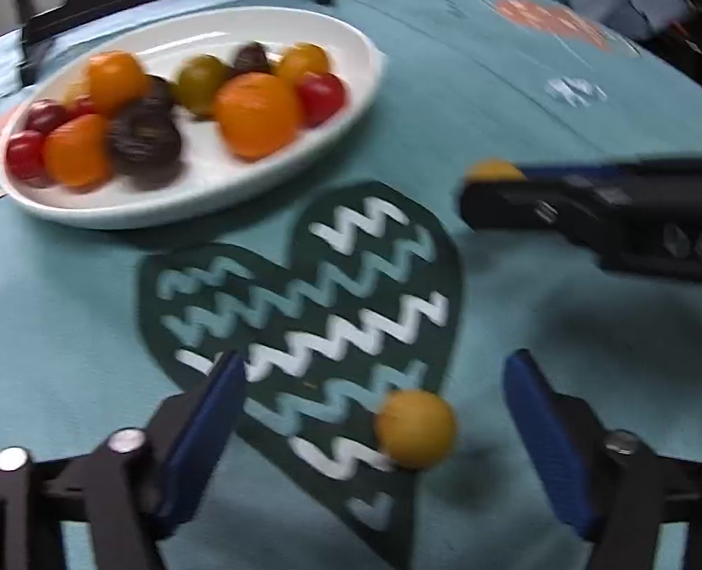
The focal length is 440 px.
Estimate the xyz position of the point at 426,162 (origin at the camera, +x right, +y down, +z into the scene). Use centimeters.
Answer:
(4.2, -6.8, 23.3)

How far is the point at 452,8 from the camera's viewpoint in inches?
14.89

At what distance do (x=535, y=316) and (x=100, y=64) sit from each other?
0.25m

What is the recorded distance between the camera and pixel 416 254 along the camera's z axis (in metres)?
0.19

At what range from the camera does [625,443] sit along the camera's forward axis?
0.07m

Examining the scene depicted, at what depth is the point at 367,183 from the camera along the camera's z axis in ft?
0.71

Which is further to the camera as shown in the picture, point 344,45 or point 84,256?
point 344,45

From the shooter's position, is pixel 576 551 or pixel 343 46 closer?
pixel 576 551

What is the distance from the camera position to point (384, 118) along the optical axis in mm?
260

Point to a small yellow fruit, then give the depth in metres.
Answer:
(415,427), 0.126 metres

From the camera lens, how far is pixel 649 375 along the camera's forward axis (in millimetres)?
151

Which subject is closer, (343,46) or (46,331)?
(46,331)

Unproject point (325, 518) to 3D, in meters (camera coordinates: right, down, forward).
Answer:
(-0.009, 0.076, 0.127)

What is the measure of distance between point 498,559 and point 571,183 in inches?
4.67

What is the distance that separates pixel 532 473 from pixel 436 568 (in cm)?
4.7

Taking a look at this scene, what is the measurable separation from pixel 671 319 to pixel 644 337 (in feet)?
0.07

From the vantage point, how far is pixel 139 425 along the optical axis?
143 millimetres

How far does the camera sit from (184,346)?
0.16 m
